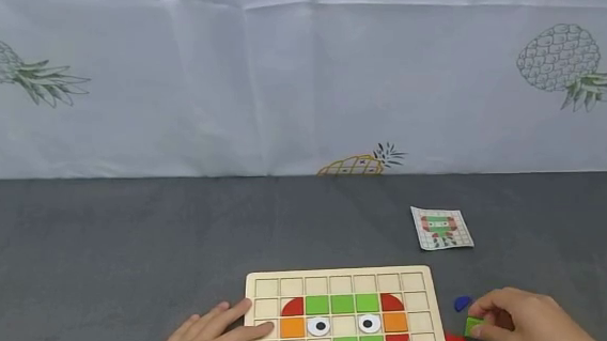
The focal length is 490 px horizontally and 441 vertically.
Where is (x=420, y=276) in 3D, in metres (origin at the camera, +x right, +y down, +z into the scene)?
(0.142, 0.142, 0.578)

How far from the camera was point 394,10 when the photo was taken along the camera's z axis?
1.746ft

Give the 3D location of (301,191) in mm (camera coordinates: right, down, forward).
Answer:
(-3, 33, 687)

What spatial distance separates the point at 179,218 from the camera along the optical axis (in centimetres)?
65.4

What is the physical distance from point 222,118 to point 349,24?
190 millimetres

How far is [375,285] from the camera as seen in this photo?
0.569m

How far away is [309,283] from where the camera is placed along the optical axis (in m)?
0.574

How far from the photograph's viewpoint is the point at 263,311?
54.8cm

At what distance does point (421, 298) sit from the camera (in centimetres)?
55.5

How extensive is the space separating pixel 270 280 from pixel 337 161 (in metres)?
0.212

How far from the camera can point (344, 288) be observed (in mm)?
567

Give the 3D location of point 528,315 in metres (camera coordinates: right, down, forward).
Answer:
(0.210, 0.148, 0.426)

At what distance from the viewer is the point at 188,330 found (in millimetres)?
512

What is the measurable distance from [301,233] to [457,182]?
0.813 feet

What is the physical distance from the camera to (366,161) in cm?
69.5
